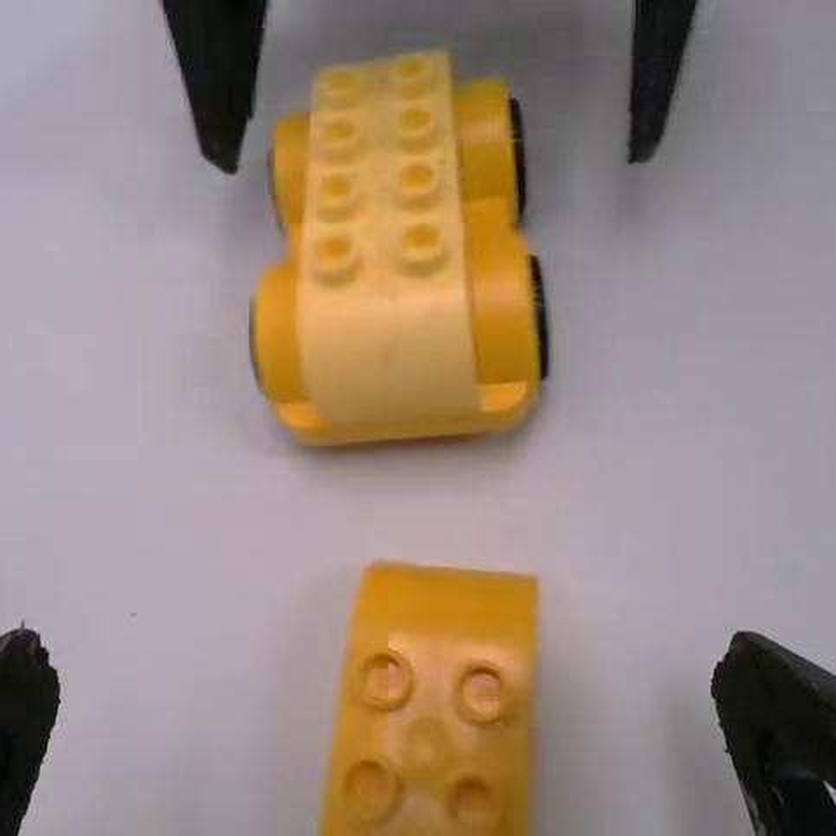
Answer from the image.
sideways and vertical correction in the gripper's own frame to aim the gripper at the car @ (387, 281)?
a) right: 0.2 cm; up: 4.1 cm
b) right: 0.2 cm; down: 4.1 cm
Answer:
a) right: 0.2 cm; up: 4.1 cm
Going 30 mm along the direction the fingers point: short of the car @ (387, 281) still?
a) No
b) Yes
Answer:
b) Yes
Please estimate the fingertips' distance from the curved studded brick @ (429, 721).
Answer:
1.8 cm
